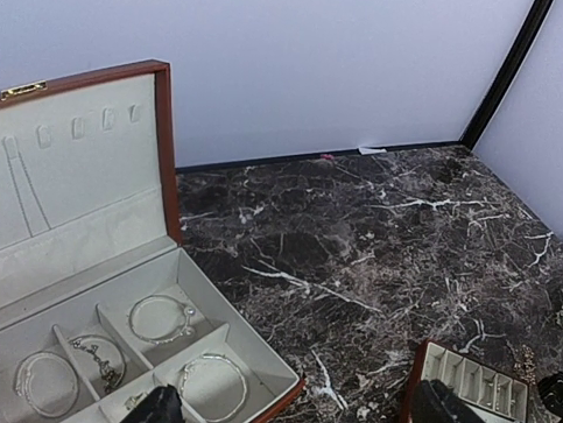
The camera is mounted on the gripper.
The scene depth at the spot at x=562, y=128 is 70.9 centimeters.
Measured point to point, the spot at x=145, y=190 and the spot at x=562, y=128 are 83.6 centimeters apart.
In camera coordinates, the spot at x=562, y=16 has a depth of 64.2 centimeters.
The spot at x=145, y=190 appears at a camera distance of 33.7 centimeters.
When the spot at x=445, y=97 and the spot at x=289, y=355 are compared by distance to the camera, the closer is the spot at x=289, y=355.
For the spot at x=185, y=160 versus the spot at x=526, y=131, closer to the camera is the spot at x=185, y=160.
In the real scene, the spot at x=445, y=97 and the spot at x=289, y=355 are separated by 63.5 centimeters, point to point.
